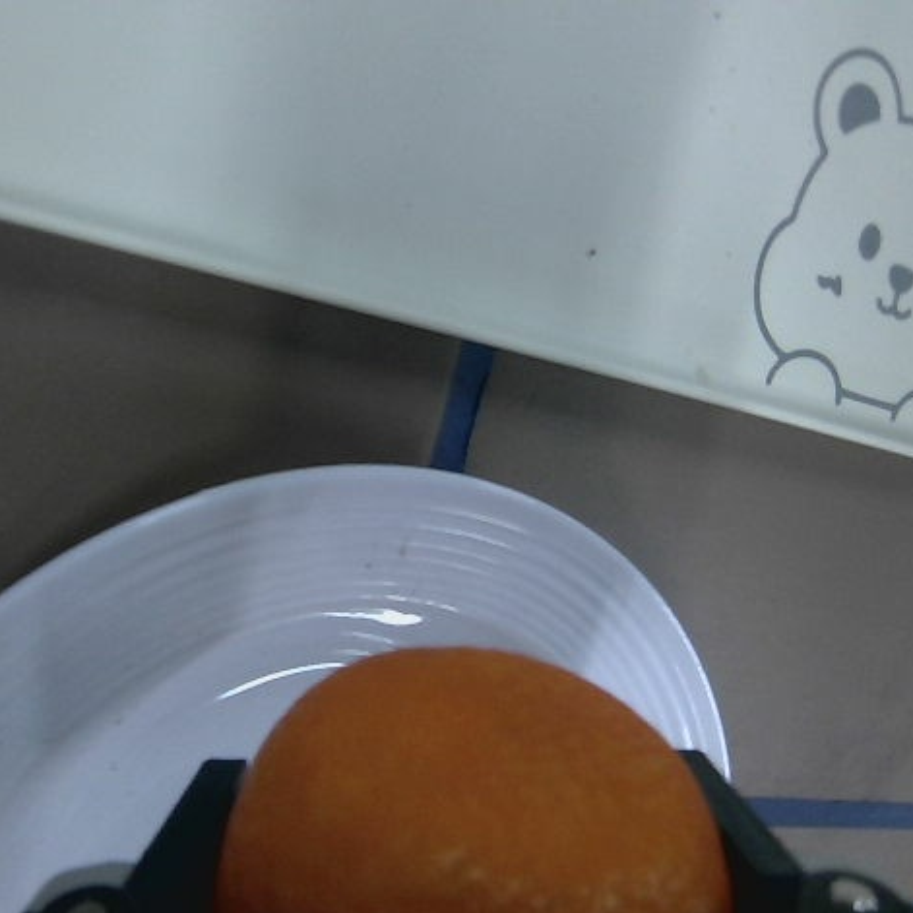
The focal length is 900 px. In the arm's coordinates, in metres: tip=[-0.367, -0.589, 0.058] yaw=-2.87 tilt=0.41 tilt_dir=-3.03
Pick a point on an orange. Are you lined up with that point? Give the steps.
Orange: pixel (473, 795)
Going straight down, the gripper lands at: (338, 682)
Offset right in the picture ~ -0.007 m (measured parallel to the ground, though from here the point appears right of the landing spot)
Offset up in the picture ~ 0.015 m (measured parallel to the ground, though from here the point appears below the landing spot)
Picture right, in the arm's axes = (cos(yaw), sin(yaw)) = (cos(-2.87), sin(-2.87)) = (-0.963, -0.268)
Picture up, in the arm's axes = (-sin(yaw), cos(yaw)) = (0.268, -0.963)
Move = offset right * picture right + offset up * picture up = -0.007 * (-0.963, -0.268) + 0.015 * (0.268, -0.963) = (0.011, -0.013) m
Goal = tip + move = (-0.367, -0.589) + (0.011, -0.013) = (-0.356, -0.602) m
Length of the move = sqrt(0.011**2 + (-0.013)**2) = 0.017 m
Lined up (within 0.02 m)? 0.017 < 0.02, so yes
